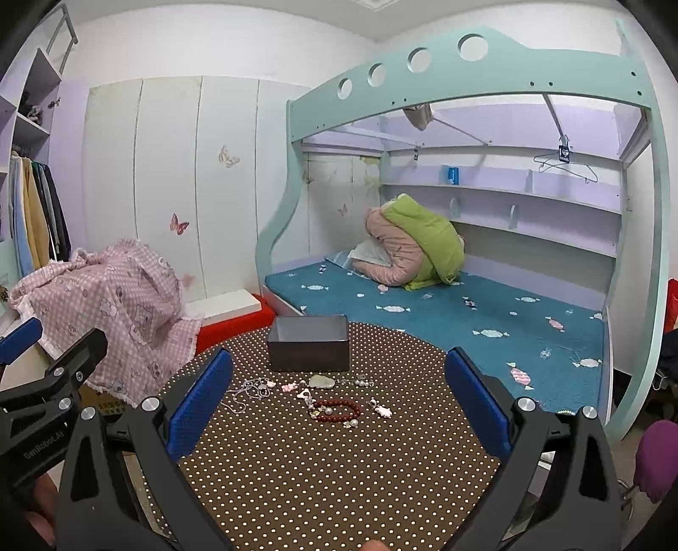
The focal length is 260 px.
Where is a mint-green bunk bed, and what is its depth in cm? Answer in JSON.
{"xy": [466, 76], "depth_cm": 60.1}
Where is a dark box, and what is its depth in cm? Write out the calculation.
Position in the image: (308, 350)
Opposite edges: (267, 344), (349, 343)
Apparent span = sqrt((349 - 267)^2 + (344 - 343)^2) = 82 px
True span ≈ 14.2 cm
Distance from the camera = focal length * true span / apparent span = 260 * 14.2 / 82 = 45.0 cm
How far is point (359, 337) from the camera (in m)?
0.563
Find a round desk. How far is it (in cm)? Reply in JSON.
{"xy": [339, 466], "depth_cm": 26.1}
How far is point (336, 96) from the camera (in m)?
1.132
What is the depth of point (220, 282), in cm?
160.7
